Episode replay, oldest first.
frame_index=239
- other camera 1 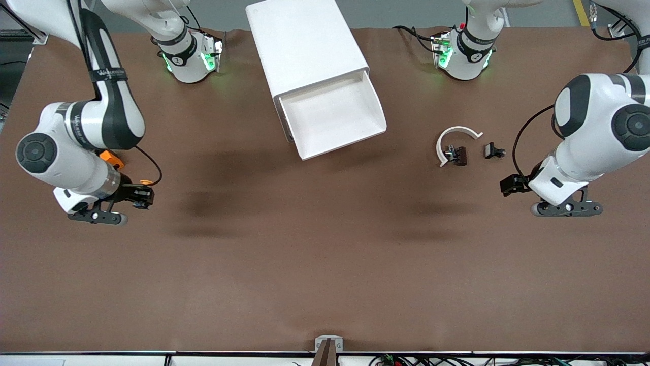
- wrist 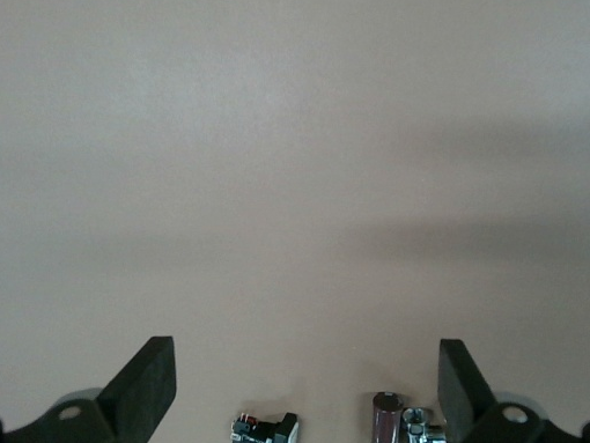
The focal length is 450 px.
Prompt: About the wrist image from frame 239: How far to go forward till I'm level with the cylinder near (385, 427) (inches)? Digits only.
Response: 9.2

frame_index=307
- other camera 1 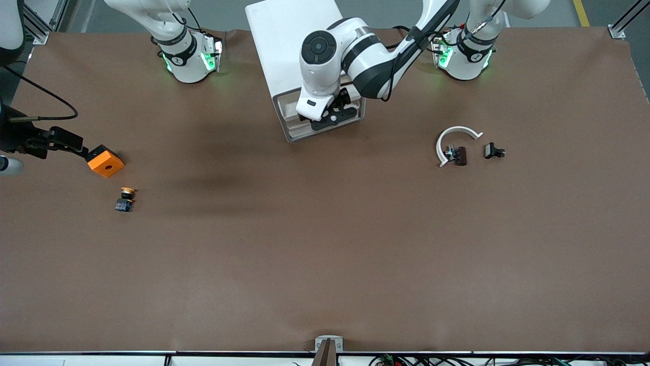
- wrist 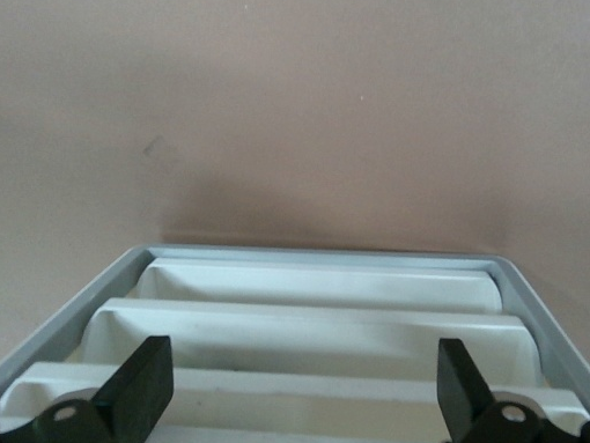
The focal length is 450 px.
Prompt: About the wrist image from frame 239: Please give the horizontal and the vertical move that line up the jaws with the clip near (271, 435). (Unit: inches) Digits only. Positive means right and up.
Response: -2.0, -7.7

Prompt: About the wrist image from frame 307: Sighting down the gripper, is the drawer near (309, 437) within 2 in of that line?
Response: yep

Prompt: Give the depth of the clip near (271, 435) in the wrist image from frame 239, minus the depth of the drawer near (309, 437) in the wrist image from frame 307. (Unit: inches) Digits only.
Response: 10.2

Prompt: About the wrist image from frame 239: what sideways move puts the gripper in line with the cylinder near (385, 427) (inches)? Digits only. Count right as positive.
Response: 2.3

